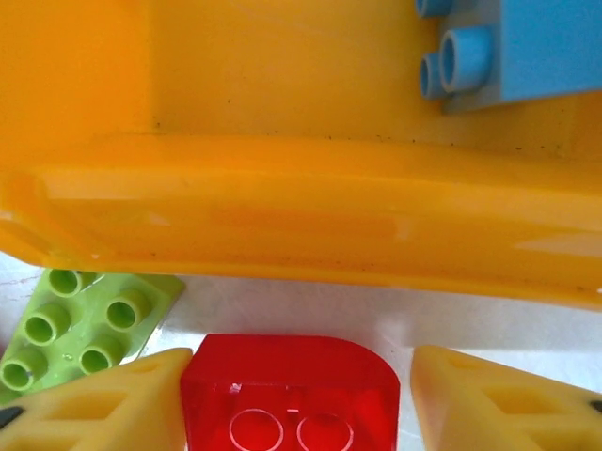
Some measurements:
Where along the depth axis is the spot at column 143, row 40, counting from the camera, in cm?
8.4 centimeters
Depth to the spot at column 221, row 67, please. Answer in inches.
3.3 inches
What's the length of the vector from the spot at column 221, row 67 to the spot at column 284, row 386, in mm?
72 millimeters
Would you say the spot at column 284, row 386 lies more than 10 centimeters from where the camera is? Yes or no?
No
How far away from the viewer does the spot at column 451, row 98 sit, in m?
0.075 meters
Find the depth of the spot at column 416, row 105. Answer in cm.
8.4 centimeters
